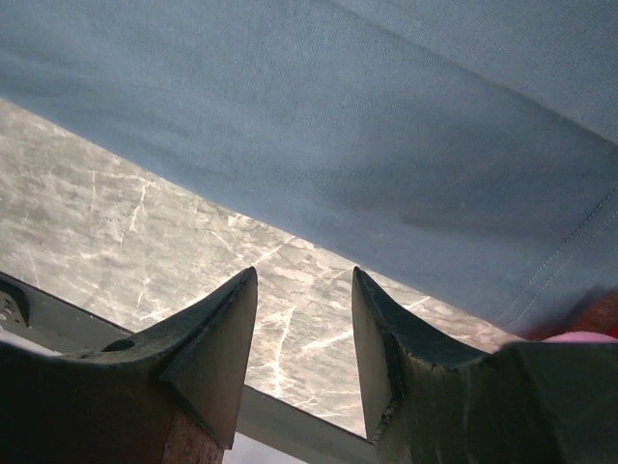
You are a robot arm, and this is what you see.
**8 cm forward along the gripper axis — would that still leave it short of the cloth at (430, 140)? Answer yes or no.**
no

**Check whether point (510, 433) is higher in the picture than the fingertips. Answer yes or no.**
no

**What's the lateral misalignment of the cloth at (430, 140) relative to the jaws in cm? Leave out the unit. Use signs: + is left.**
-5.0

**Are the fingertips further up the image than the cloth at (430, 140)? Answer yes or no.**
no

